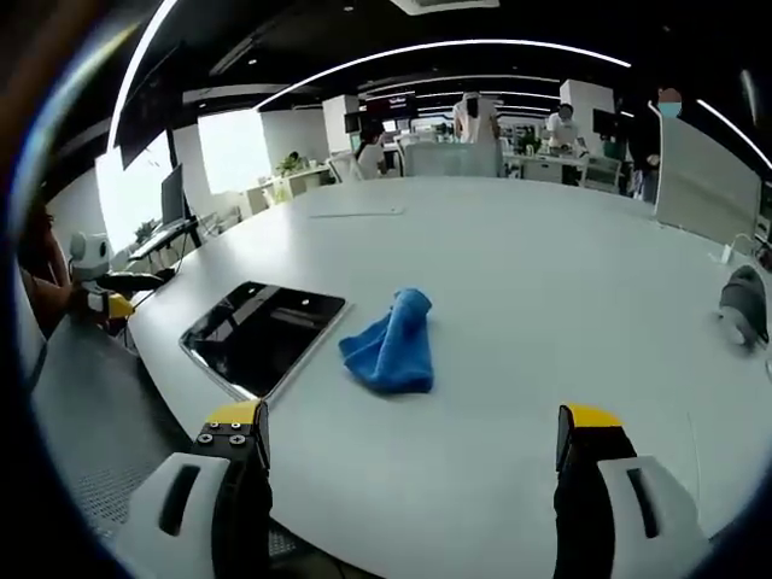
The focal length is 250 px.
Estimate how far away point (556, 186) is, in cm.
84.4
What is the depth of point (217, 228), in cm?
365.7
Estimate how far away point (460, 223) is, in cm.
48.8
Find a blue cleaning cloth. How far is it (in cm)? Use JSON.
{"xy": [390, 356], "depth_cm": 18.9}
